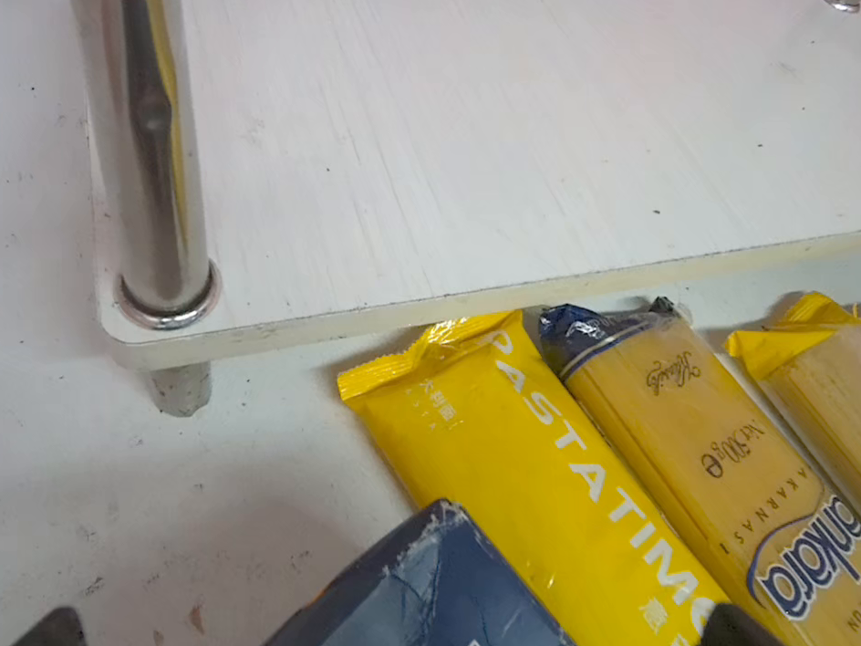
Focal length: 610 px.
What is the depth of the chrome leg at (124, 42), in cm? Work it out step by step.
True size: about 2.0 cm
Edges: (82, 49), (181, 33)
Apparent size = sqrt((181 - 82)^2 + (49 - 33)^2) = 100 px
Depth = focal length * true size / apparent size = 610 * 2.0 / 100 = 12.2 cm
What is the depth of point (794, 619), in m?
0.216
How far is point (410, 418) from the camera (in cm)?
23.4
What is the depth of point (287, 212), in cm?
22.0
